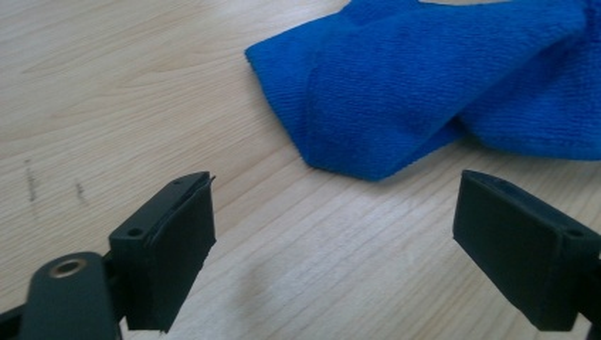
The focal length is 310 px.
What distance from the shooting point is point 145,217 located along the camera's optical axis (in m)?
0.069

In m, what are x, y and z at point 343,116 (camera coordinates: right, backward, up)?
(0.019, -0.140, 0.024)

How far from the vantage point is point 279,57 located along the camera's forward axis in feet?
0.560

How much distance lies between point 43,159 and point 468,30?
0.220 m

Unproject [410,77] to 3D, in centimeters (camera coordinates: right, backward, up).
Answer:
(4.7, -13.2, 4.0)

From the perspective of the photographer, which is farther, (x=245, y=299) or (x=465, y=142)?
(x=465, y=142)

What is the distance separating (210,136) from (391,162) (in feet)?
0.315

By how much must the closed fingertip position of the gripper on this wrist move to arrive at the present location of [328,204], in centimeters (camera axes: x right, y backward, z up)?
(0.3, -3.0, -0.9)

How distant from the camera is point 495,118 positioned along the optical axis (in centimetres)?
14.0

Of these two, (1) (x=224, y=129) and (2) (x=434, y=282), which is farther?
(1) (x=224, y=129)

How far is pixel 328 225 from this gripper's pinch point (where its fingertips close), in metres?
0.031

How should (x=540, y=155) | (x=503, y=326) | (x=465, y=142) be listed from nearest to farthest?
(x=503, y=326), (x=540, y=155), (x=465, y=142)

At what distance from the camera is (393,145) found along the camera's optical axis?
138 mm

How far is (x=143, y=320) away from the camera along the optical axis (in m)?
0.065

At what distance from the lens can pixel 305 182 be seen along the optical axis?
5.93 inches

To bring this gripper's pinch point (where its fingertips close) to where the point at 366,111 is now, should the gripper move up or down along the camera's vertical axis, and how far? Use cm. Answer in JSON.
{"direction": "up", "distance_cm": 3.4}

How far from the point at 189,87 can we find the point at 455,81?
148 mm

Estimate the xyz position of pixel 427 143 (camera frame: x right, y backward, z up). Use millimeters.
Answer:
(61, -148, 13)

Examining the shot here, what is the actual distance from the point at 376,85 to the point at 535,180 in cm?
8.9

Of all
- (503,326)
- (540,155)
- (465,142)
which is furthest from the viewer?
(465,142)

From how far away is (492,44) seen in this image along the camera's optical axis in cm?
12.4

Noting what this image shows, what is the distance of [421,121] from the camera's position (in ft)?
0.436

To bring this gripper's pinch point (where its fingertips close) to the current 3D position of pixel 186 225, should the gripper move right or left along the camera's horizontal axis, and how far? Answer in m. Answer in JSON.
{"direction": "left", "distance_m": 0.038}

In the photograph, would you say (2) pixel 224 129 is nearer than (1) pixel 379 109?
No

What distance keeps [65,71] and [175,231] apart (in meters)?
0.199

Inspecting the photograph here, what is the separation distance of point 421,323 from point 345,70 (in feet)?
0.364

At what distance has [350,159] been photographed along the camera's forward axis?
14.5 cm
